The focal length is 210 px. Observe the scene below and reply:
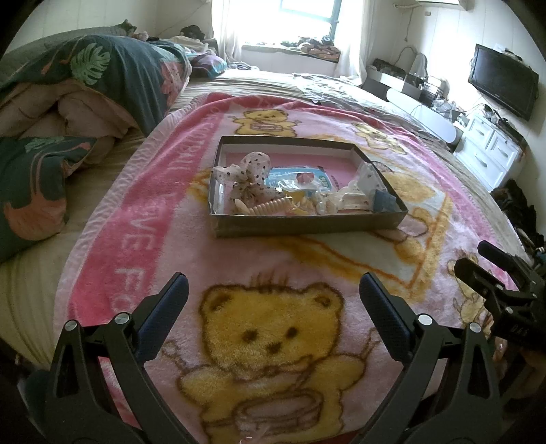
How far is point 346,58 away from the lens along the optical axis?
2.115 metres

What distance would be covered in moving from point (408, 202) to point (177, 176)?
463 mm

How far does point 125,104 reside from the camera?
323 millimetres

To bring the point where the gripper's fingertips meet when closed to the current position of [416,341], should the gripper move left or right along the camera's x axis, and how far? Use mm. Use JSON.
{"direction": "right", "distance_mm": 54}

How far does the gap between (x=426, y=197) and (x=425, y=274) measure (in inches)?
9.67

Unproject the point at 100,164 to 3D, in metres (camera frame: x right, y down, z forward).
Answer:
(-0.422, -0.131, 0.376)

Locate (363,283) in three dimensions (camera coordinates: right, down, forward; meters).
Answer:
(0.051, 0.037, 0.107)

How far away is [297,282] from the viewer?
8.95 inches

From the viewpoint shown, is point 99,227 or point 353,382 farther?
point 99,227

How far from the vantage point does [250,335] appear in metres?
0.177

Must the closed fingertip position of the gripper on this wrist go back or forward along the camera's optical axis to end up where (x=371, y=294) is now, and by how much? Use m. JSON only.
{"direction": "back", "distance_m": 0.034}

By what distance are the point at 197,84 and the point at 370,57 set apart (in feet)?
8.491

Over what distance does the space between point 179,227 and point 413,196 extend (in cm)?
46.7

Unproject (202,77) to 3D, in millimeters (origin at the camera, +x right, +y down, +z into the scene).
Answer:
(-417, -827, 994)

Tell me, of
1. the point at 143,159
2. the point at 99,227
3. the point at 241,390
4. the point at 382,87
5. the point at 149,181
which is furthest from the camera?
the point at 382,87

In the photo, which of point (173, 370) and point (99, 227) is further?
point (99, 227)

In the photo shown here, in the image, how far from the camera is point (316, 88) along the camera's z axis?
1.040m

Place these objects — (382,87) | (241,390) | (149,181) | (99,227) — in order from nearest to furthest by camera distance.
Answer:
(241,390), (99,227), (149,181), (382,87)

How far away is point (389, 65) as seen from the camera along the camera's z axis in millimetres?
2052

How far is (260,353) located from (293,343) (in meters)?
0.034

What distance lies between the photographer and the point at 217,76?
1.107m

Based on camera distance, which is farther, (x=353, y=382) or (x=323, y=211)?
(x=323, y=211)

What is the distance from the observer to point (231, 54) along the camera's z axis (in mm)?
1987

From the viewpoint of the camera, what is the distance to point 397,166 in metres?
0.489

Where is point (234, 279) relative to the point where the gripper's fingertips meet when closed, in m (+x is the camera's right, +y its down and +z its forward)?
(-0.042, 0.033, 0.090)

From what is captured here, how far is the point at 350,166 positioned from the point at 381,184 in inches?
5.57

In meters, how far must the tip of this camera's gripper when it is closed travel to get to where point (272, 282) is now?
0.100
